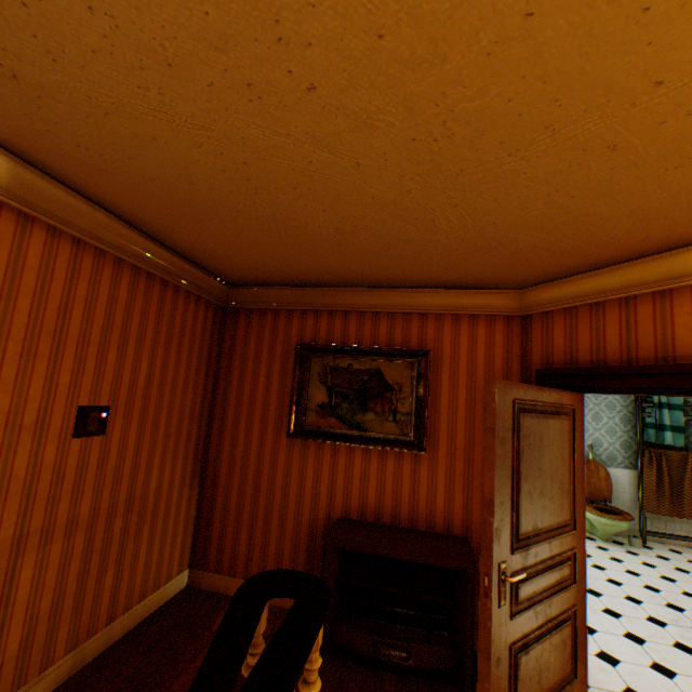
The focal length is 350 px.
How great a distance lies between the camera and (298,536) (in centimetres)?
345

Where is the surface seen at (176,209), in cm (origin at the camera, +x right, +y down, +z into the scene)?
(-112, -91, 229)

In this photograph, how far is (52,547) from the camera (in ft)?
7.36

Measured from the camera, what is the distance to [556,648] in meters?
2.30

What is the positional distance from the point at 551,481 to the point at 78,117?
3.40 meters

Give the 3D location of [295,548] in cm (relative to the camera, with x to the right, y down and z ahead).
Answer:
(-50, 201, 343)

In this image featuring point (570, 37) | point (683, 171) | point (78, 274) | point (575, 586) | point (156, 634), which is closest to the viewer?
point (570, 37)

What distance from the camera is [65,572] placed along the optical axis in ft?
7.66

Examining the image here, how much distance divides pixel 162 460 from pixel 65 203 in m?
2.19

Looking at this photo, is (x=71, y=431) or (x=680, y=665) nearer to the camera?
(x=71, y=431)

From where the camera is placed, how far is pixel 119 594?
109 inches

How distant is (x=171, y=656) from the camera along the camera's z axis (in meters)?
2.64

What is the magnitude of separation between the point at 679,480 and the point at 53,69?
29.1 feet

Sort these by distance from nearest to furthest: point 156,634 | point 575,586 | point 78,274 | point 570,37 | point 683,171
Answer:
1. point 570,37
2. point 683,171
3. point 78,274
4. point 575,586
5. point 156,634

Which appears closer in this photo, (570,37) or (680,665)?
(570,37)

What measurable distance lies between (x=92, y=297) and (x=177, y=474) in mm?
1862

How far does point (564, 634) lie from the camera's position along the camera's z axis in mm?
2379

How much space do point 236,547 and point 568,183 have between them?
161 inches

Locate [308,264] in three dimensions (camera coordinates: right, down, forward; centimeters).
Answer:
(-33, -73, 309)

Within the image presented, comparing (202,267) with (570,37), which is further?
(202,267)

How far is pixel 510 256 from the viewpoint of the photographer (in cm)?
259

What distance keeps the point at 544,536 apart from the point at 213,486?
309 cm

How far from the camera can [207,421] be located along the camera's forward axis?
12.5 ft
